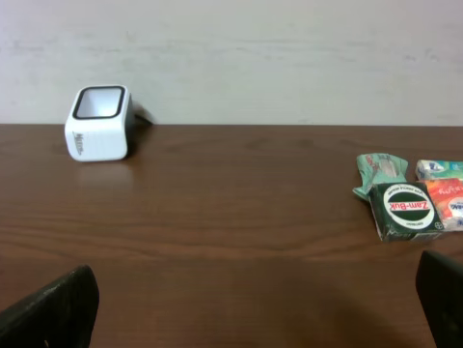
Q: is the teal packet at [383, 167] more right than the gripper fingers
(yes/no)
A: Yes
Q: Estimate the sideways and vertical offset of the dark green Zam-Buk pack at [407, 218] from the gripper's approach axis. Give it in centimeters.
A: Right: 16.9 cm / down: 11.3 cm
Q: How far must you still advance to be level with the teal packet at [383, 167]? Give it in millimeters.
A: 311 mm
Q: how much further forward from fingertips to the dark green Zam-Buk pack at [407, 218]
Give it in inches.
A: 8.4 in
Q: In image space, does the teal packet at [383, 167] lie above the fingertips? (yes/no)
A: Yes
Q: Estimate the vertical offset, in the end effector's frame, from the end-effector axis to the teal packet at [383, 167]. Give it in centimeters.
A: Down: 9.6 cm
